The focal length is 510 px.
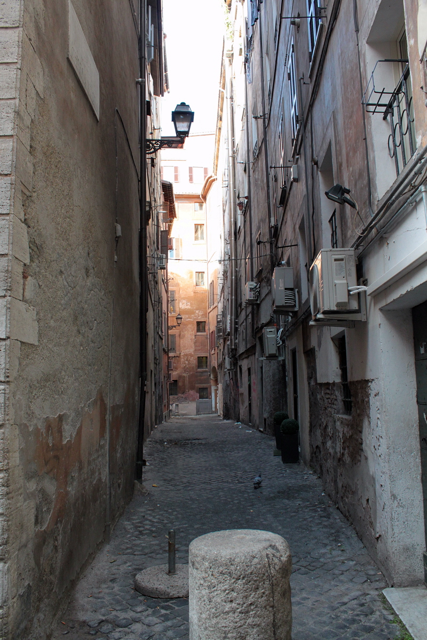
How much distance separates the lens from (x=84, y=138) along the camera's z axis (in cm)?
444

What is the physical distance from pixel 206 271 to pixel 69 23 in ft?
121

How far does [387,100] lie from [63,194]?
2881mm

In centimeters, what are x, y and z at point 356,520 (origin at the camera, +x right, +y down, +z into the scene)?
(147, 206, 522)

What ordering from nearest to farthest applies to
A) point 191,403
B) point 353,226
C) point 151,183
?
point 353,226 < point 151,183 < point 191,403

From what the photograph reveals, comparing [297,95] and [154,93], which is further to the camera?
[154,93]

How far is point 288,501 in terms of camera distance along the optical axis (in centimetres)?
666

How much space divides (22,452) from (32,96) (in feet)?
7.04

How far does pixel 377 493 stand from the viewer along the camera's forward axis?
439 cm

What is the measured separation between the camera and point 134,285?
26.1 ft

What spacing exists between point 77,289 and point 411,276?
257 centimetres

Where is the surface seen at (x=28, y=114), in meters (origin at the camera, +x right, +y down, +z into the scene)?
(-1.11, -1.24, 3.05)

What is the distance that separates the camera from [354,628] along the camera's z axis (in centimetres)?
344

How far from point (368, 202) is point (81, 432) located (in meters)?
3.19

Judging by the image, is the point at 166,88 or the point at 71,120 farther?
the point at 166,88

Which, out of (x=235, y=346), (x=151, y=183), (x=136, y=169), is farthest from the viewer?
(x=235, y=346)

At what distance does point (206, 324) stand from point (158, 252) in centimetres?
2016

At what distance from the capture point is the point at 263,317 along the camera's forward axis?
15500 millimetres

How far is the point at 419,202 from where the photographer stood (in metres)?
3.33

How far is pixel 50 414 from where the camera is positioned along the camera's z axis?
11.2 feet

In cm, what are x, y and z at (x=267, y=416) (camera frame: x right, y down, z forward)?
(147, 265, 1390)

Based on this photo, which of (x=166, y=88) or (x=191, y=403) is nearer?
(x=166, y=88)

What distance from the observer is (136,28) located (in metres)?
8.82
